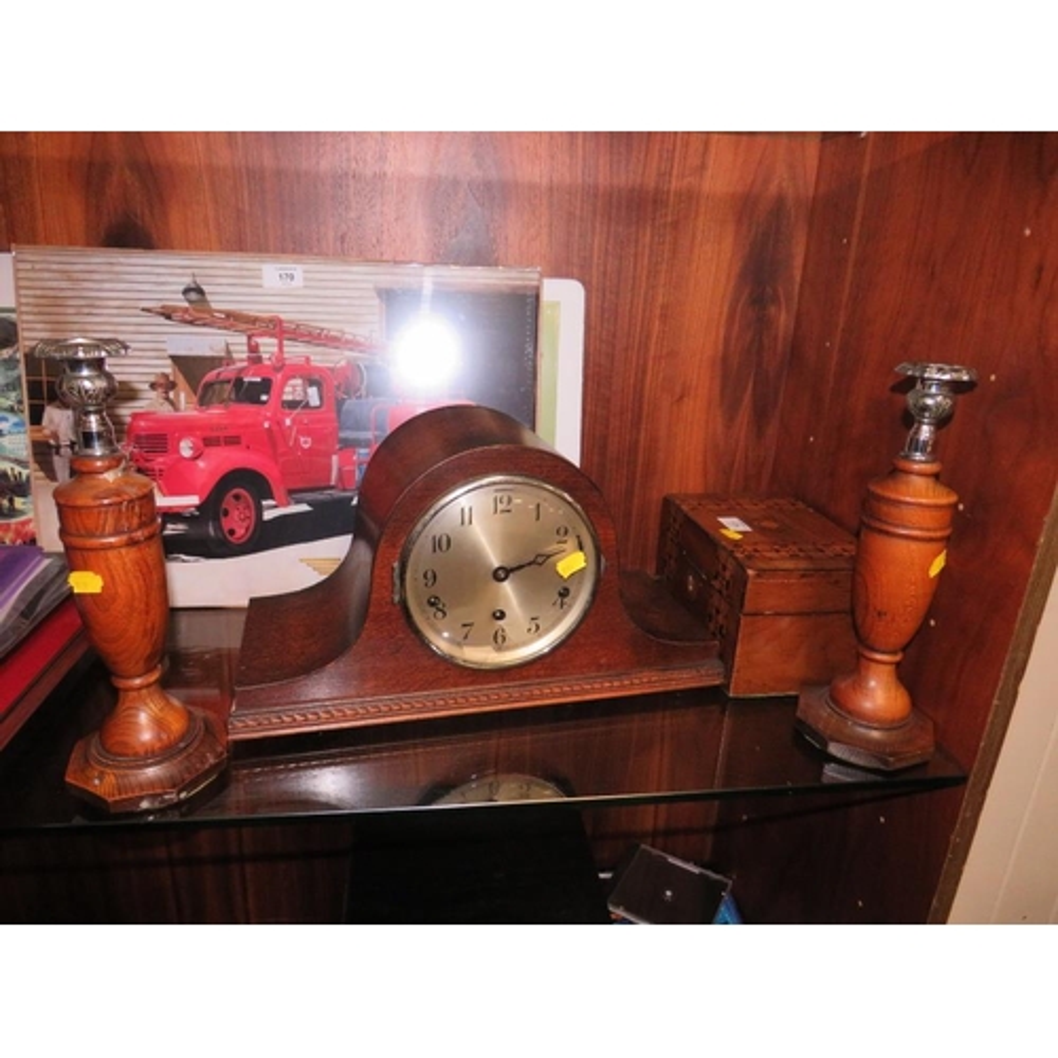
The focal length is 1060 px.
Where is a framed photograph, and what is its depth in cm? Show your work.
Pixel: (280, 388)
Endpoints: (30, 417), (576, 358)
Apparent span = sqrt((576 - 30)**2 + (417 - 358)**2) = 549 px
True span ~ 53.2 cm
Distance from the camera = focal length * true span / apparent span = 1060 * 53.2 / 549 = 102.7 cm
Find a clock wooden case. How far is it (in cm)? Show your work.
Pixel: (470, 595)
Endpoints: (242, 646), (618, 557)
Apparent span = sqrt((618 - 242)**2 + (646 - 557)**2) = 386 px
True span ~ 32.2 cm
Distance from the camera = focal length * true span / apparent span = 1060 * 32.2 / 386 = 88.4 cm
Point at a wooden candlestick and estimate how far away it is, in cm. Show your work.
Pixel: (123, 610)
Endpoints: (77, 339), (153, 809)
Apparent span = sqrt((153 - 77)**2 + (809 - 339)**2) = 476 px
True span ~ 34.8 cm
Distance from the camera = focal length * true span / apparent span = 1060 * 34.8 / 476 = 77.5 cm
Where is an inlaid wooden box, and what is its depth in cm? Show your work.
Pixel: (762, 587)
Endpoints: (686, 496), (834, 673)
Apparent span = sqrt((834 - 686)**2 + (673 - 496)**2) = 231 px
True span ~ 20.6 cm
Distance from the camera = focal length * true span / apparent span = 1060 * 20.6 / 231 = 94.5 cm
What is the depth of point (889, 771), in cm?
87.5
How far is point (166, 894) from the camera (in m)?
1.186
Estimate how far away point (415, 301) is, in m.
1.023
